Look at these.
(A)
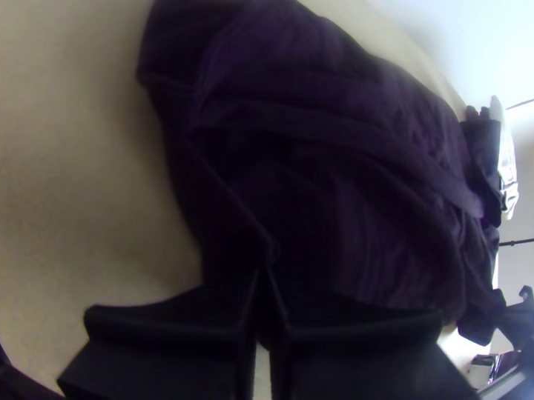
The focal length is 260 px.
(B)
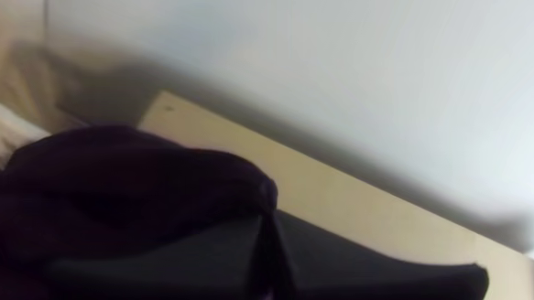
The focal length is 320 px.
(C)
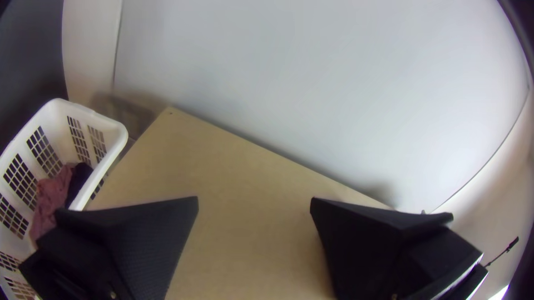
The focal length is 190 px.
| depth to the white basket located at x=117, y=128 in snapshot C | 37.4 cm |
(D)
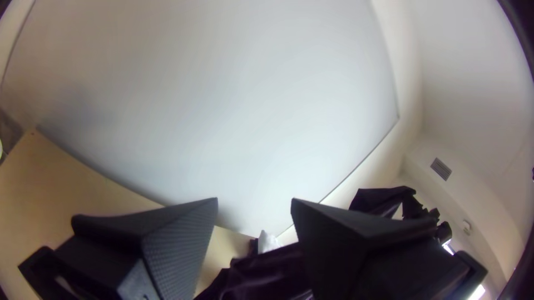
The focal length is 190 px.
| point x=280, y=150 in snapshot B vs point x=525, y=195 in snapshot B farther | Point x=525, y=195 in snapshot B |
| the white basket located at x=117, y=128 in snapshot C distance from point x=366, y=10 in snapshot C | 69.0 cm |
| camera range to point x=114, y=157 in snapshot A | 9.7 cm |
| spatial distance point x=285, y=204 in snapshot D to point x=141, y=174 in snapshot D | 80.8 cm |
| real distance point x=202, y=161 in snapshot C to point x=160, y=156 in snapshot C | 10.0 cm |
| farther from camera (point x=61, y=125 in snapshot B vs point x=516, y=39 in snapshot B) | Point x=61, y=125 in snapshot B |
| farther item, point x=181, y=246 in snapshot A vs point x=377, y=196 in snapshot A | Point x=377, y=196 in snapshot A |
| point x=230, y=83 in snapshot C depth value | 56.1 cm |
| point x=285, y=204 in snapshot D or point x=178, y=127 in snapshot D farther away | Point x=285, y=204 in snapshot D |
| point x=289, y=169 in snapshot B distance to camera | 45.1 cm |
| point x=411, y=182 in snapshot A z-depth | 17.2 cm |
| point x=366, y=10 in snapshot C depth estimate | 32.4 cm |
